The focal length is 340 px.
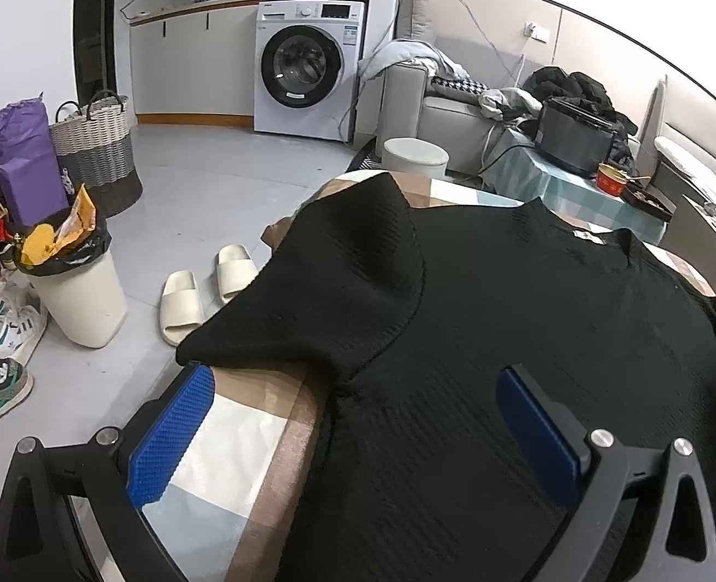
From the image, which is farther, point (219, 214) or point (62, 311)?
point (219, 214)

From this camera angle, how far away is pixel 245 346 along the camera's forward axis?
0.232 meters

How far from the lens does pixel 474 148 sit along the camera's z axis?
1623 mm

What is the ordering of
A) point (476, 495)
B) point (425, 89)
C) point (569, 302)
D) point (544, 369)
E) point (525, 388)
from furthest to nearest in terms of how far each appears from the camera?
point (425, 89)
point (569, 302)
point (544, 369)
point (476, 495)
point (525, 388)

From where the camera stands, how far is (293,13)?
1.549m

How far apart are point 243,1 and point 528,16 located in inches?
79.78

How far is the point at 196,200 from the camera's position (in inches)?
56.54

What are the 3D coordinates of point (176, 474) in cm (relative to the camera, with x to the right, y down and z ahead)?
(-11.2, 11.7, 16.8)

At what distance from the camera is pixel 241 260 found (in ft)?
3.432

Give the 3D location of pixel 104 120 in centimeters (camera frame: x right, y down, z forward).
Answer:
(-105.5, -68.9, 97.5)

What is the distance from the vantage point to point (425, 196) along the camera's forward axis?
47.3 cm

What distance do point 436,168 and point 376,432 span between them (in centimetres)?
147.1

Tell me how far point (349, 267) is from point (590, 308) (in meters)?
0.266

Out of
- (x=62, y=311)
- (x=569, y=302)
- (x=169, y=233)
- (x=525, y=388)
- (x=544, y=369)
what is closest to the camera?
(x=525, y=388)

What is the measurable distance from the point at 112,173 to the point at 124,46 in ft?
5.924

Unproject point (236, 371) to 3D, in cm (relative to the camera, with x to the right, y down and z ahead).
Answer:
(-8.8, 6.0, 23.3)

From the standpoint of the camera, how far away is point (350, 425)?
193 millimetres

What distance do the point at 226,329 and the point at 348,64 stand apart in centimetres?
200.9

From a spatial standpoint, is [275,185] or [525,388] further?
[275,185]

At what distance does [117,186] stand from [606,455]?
1.716 metres

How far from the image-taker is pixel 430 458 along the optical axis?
18.4 cm

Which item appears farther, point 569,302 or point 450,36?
point 450,36

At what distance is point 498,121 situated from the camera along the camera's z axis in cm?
147.7
